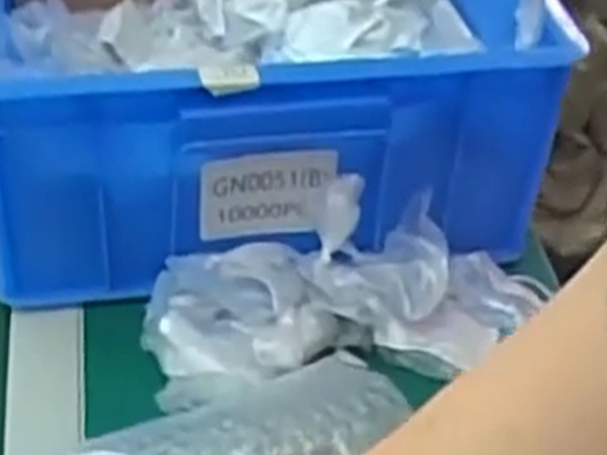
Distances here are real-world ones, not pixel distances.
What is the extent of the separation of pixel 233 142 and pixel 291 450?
0.169 m

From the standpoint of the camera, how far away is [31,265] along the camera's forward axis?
661 millimetres

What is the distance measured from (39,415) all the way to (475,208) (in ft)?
0.957

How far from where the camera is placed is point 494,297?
684 mm

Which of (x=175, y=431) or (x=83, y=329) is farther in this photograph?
(x=83, y=329)

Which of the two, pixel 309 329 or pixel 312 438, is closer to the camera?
pixel 312 438

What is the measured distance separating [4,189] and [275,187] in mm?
153

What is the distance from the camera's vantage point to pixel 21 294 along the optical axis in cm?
67.5

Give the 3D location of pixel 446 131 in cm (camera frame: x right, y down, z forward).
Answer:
(8.0, -5.4, 64.6)

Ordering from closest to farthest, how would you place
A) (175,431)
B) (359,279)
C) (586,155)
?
(175,431)
(359,279)
(586,155)

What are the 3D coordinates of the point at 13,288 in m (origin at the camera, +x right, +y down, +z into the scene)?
(-0.169, 0.035, 0.672)

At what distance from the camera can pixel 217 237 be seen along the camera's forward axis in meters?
0.681

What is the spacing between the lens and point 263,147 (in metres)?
0.627

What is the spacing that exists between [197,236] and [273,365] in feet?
0.313

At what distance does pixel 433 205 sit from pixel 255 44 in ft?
0.571

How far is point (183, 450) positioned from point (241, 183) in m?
0.182

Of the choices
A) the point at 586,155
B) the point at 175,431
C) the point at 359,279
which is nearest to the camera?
the point at 175,431

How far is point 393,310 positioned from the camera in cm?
65.4

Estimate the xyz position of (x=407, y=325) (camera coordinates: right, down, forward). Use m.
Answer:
(0.059, 0.055, 0.657)

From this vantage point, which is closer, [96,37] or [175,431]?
[175,431]

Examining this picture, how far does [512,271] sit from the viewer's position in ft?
2.439

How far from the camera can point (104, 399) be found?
0.709 metres

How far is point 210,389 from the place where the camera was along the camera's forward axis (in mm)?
610
